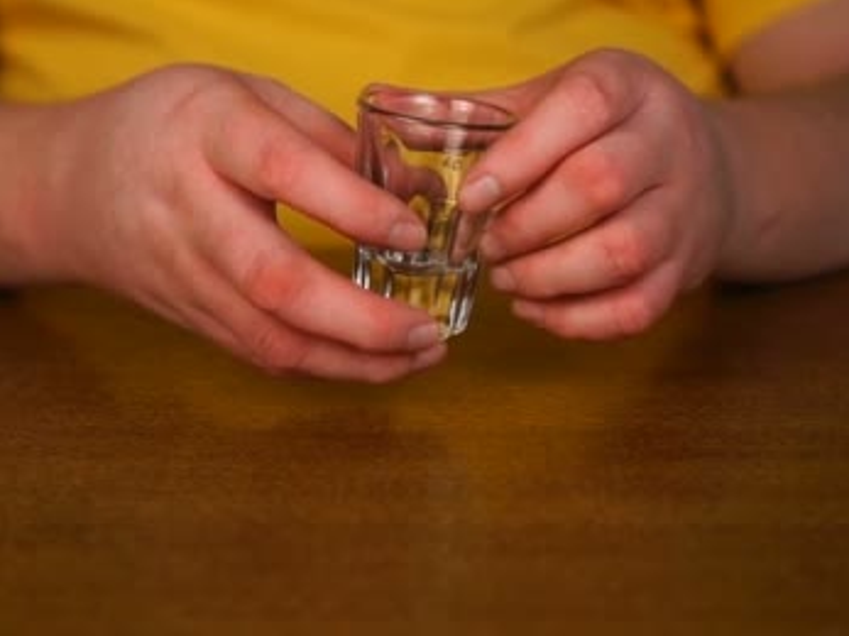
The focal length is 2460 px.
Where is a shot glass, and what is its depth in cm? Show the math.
Pixel: (431, 189)
Edges: (422, 91), (441, 336)
Apparent size = √((441 - 422)² + (336 - 91)²) = 246 px
Physical size ≈ 6.4 cm
Distance = focal length · physical size / apparent size = 2460 · 6.4 / 246 = 64.0 cm
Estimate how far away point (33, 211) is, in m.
0.721
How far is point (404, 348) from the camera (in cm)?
63.5
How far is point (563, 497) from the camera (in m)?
0.596
